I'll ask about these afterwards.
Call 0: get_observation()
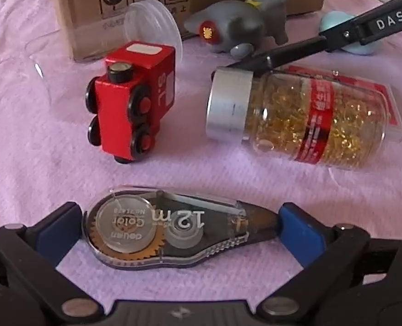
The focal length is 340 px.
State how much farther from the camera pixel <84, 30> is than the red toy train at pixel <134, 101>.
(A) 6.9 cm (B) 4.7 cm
(A) 6.9 cm
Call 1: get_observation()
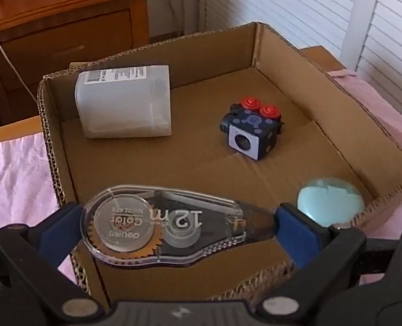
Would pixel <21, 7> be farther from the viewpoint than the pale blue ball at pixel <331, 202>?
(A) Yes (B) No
(A) Yes
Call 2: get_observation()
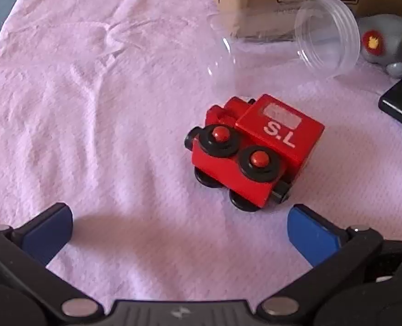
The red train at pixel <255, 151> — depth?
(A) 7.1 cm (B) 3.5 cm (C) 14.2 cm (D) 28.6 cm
(C) 14.2 cm
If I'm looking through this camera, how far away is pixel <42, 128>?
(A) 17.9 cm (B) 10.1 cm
(A) 17.9 cm
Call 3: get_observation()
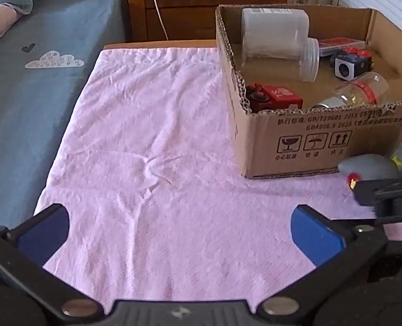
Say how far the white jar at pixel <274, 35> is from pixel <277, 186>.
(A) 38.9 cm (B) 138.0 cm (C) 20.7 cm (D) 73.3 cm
(C) 20.7 cm
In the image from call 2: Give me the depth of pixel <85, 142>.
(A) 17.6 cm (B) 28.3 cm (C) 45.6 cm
(A) 17.6 cm
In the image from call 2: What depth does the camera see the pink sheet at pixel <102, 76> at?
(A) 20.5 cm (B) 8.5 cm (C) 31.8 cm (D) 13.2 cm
(A) 20.5 cm
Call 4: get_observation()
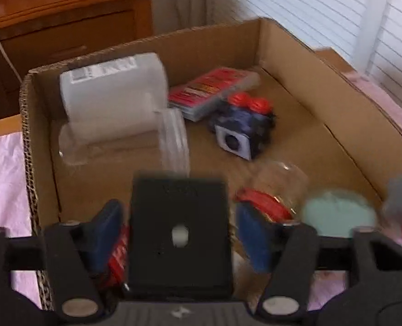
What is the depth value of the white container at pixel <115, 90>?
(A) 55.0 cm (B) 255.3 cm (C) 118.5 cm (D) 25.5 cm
(D) 25.5 cm
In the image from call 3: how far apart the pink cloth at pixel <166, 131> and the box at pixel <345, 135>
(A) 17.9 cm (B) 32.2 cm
(A) 17.9 cm
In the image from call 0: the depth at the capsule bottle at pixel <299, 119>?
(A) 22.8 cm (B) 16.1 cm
(B) 16.1 cm
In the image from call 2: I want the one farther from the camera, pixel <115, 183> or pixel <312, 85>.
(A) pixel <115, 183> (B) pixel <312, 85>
(B) pixel <312, 85>
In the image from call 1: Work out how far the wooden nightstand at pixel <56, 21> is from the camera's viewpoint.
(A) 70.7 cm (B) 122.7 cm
(A) 70.7 cm
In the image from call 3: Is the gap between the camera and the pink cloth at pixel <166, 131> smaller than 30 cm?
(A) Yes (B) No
(B) No
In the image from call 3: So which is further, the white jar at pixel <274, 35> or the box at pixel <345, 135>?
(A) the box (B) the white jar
(B) the white jar
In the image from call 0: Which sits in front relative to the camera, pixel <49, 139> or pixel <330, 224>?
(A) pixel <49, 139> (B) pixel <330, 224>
(B) pixel <330, 224>
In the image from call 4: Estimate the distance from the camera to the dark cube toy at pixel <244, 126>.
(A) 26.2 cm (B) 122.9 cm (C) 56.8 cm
(A) 26.2 cm
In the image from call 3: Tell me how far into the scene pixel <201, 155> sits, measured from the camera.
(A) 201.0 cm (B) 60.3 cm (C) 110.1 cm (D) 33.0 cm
(D) 33.0 cm
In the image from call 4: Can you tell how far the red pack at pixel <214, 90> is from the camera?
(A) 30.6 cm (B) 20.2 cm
(A) 30.6 cm
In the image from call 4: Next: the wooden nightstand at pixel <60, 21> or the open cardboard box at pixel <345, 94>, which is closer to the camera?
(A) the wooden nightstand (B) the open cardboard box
(B) the open cardboard box
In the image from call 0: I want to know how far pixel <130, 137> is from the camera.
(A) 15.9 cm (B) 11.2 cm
(A) 15.9 cm
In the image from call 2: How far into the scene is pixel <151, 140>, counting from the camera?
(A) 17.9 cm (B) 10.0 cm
(A) 17.9 cm
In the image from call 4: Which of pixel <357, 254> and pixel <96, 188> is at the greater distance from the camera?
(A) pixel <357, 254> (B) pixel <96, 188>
(B) pixel <96, 188>
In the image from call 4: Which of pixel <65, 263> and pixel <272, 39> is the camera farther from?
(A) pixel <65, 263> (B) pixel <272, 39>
(B) pixel <272, 39>
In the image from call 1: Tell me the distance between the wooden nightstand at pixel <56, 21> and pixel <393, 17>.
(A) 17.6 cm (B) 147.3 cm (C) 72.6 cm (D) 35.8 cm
(C) 72.6 cm
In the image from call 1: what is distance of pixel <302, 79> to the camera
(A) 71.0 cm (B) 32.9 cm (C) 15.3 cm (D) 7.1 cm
(B) 32.9 cm
